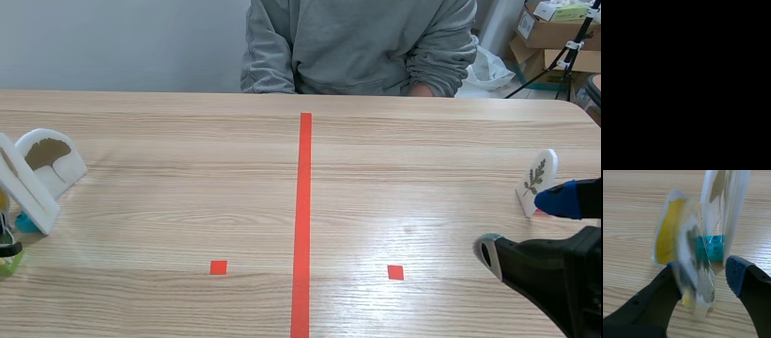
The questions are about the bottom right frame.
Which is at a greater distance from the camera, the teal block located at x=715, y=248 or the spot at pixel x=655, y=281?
Probably the teal block located at x=715, y=248.
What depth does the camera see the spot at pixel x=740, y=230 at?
The spot at pixel x=740, y=230 sits about 0.213m away.
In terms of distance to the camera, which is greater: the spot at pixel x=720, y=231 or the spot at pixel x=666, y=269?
The spot at pixel x=720, y=231 is further away.
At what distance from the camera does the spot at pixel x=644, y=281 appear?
0.195m from the camera.
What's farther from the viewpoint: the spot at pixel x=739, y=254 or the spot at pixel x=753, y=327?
the spot at pixel x=739, y=254
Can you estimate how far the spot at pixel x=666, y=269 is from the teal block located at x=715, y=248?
Estimated: 0.085m.
